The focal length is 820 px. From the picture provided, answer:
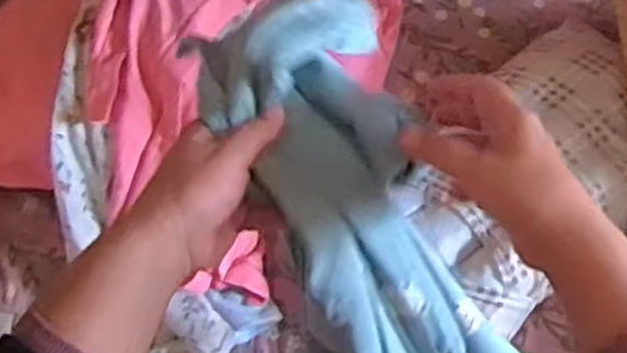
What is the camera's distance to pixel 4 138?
1278 millimetres

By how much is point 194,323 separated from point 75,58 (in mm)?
394

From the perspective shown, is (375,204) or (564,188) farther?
(375,204)

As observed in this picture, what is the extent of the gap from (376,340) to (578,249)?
221mm

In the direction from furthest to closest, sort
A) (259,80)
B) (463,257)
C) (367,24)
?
(463,257) → (367,24) → (259,80)

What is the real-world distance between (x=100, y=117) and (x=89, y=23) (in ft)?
0.45

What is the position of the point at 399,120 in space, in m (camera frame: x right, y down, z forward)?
(0.059, -0.038, 0.552)

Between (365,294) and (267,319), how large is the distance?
588 millimetres

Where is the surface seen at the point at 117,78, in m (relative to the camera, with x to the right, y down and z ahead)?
(-0.257, -0.131, 1.135)

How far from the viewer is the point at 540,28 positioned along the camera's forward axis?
1.32 m

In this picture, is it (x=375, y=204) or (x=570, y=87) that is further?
(x=570, y=87)

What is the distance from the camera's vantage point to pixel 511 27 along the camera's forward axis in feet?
4.37

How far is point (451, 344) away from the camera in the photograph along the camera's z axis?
2.115ft

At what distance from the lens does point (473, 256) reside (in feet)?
3.60

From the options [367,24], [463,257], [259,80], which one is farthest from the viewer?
[463,257]

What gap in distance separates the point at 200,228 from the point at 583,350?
0.761 ft

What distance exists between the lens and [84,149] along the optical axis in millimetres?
1160

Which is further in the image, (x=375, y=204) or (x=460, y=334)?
(x=460, y=334)

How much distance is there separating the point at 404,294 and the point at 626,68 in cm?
72.1

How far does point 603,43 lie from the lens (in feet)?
4.07

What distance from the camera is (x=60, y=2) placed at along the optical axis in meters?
1.38

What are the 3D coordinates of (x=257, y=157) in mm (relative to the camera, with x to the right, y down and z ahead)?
(-34, -12, 517)

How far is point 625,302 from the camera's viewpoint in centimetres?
42.0
